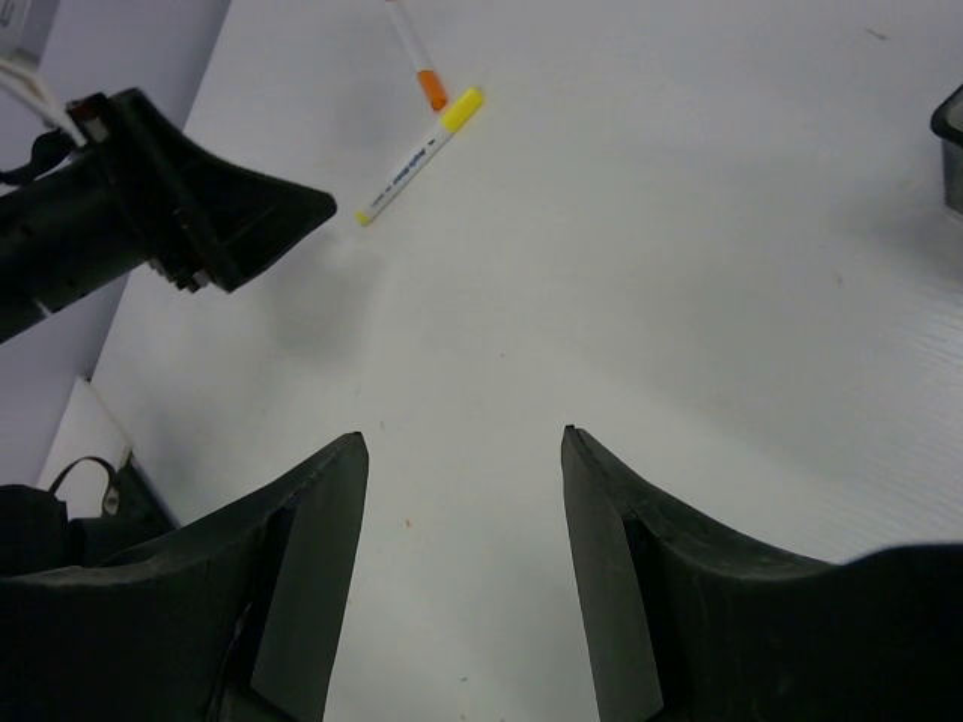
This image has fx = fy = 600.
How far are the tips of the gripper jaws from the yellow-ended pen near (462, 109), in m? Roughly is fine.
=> 0.29 metres
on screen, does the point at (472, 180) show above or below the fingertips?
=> Above
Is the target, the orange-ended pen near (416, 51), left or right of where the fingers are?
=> Left
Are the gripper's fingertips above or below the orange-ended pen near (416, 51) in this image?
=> Below
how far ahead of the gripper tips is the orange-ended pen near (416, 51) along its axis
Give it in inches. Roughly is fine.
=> 14 inches
